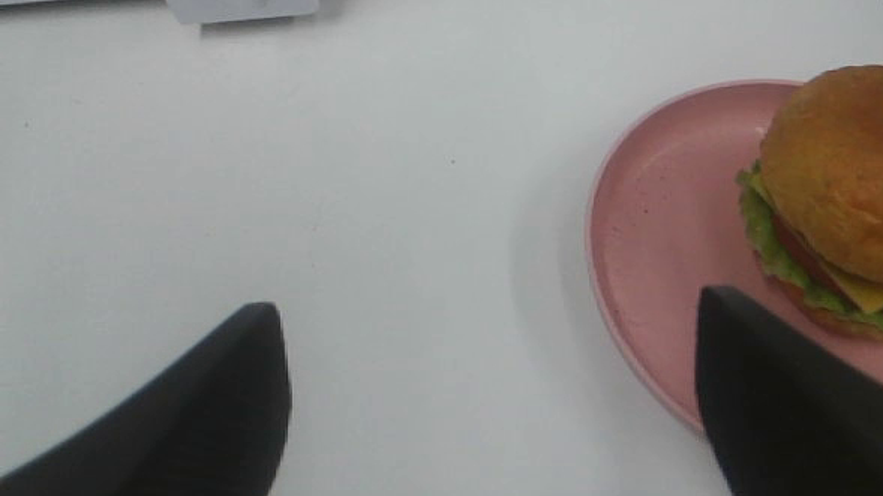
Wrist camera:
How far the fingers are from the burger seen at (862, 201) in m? 0.236 meters.
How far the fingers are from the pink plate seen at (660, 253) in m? 0.279 meters.
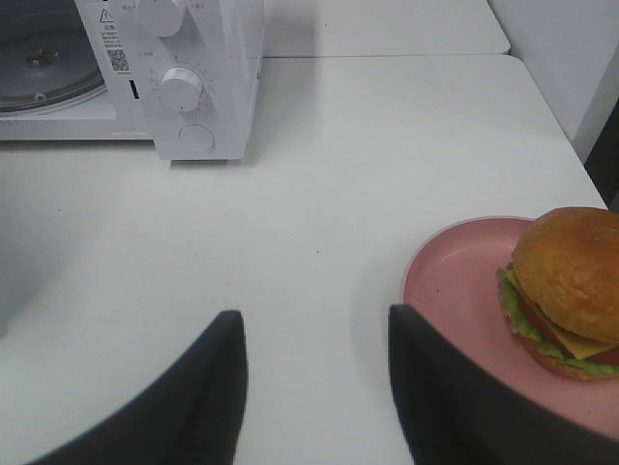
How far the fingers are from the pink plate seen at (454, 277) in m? 0.324 meters.
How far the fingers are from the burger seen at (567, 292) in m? 0.259 meters.
